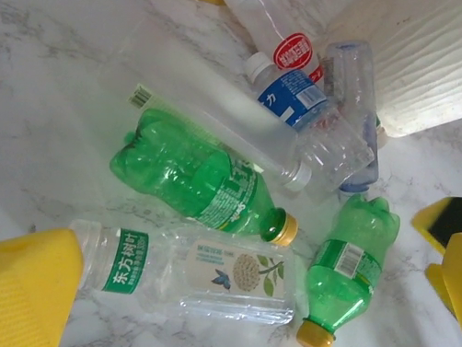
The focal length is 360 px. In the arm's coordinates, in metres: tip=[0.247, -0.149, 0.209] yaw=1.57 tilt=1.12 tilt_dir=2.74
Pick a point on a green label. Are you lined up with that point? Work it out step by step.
Green label: at (133, 242)
Where the gripper would land if lowered straight down: (86, 283)
Offset right in the picture ≈ 0.021 m
Offset up in the picture ≈ 0.026 m
Picture right, in the arm's axes = (cos(yaw), sin(yaw)) = (cos(1.57), sin(1.57)) = (0.001, 1.000)
Picture up, in the arm's axes = (-sin(yaw), cos(yaw)) = (-1.000, 0.001)
Move = offset right · picture right + offset up · picture up = 0.021 · (0.001, 1.000) + 0.026 · (-1.000, 0.001) = (-0.026, 0.021) m
Target = tip + move = (0.247, -0.149) + (-0.026, 0.021) = (0.221, -0.128) m
Distance to move = √((-0.026)² + 0.021²) = 0.033 m
Lined up (within 0.02 m)? 0.033 ≥ 0.02, so no
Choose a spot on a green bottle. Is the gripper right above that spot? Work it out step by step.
Green bottle: at (346, 268)
Where the gripper would land if lowered straight down: (86, 283)
Offset right in the picture ≈ 0.212 m
Offset up in the picture ≈ 0.024 m
Picture right, in the arm's axes = (cos(yaw), sin(yaw)) = (cos(1.57), sin(1.57)) = (0.001, 1.000)
Picture up, in the arm's axes = (-sin(yaw), cos(yaw)) = (-1.000, 0.001)
Move = offset right · picture right + offset up · picture up = 0.212 · (0.001, 1.000) + 0.024 · (-1.000, 0.001) = (-0.024, 0.212) m
Target = tip + move = (0.247, -0.149) + (-0.024, 0.212) = (0.223, 0.063) m
Distance to move = √((-0.024)² + 0.212²) = 0.213 m
Lined up (within 0.02 m)? 0.213 ≥ 0.02, so no
